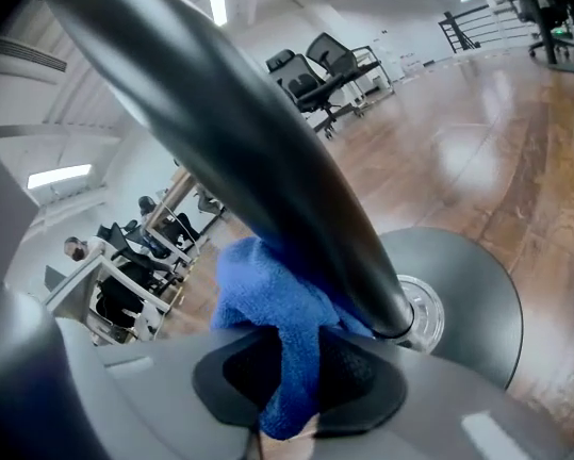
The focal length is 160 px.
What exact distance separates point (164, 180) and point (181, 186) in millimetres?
1650

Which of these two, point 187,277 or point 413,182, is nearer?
point 413,182

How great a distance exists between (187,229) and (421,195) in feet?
8.427

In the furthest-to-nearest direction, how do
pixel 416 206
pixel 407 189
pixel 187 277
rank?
pixel 187 277, pixel 407 189, pixel 416 206

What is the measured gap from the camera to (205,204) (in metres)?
2.362

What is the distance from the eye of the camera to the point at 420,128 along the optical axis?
0.421 metres

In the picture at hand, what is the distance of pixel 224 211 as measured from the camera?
2.753 meters

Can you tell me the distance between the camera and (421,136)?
38.2 centimetres

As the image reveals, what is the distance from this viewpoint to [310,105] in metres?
1.309

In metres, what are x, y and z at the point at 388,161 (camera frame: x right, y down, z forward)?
(0.303, -0.215, 0.416)

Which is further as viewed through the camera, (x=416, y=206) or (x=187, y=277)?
(x=187, y=277)

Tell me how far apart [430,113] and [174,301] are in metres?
2.063

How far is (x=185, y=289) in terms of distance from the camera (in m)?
1.148

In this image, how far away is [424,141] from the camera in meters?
0.357

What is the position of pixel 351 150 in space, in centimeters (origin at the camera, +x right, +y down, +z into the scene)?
(30.5, -38.8, 69.8)

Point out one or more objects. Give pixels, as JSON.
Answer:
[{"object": "cloth", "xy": [271, 300]}, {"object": "pole", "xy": [261, 150]}]

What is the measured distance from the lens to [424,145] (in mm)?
343

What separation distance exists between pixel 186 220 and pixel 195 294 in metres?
1.699
